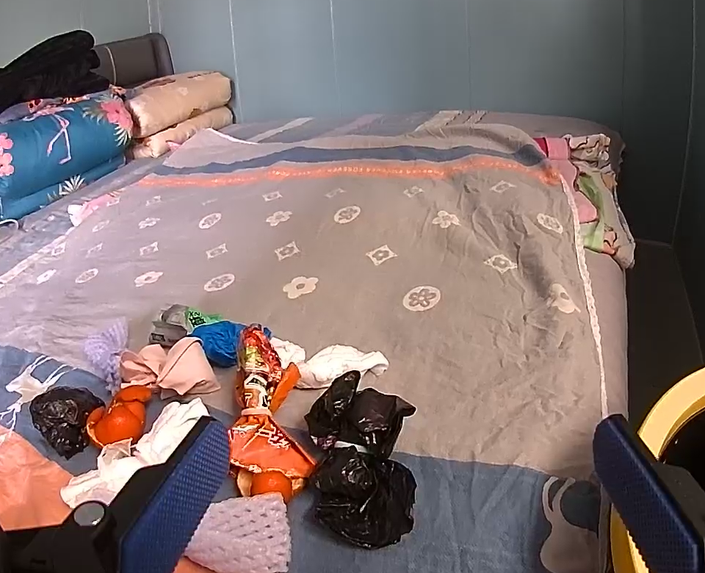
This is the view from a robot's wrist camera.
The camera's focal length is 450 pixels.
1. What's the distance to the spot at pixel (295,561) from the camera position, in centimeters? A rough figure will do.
Approximately 25cm.
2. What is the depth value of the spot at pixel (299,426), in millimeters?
Approximately 359mm.
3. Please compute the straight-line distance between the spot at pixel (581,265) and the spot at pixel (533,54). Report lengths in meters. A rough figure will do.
Approximately 1.30m.
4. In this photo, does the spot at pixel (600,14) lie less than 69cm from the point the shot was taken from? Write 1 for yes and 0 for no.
0
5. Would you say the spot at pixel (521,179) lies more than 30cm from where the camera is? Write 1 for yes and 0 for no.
1
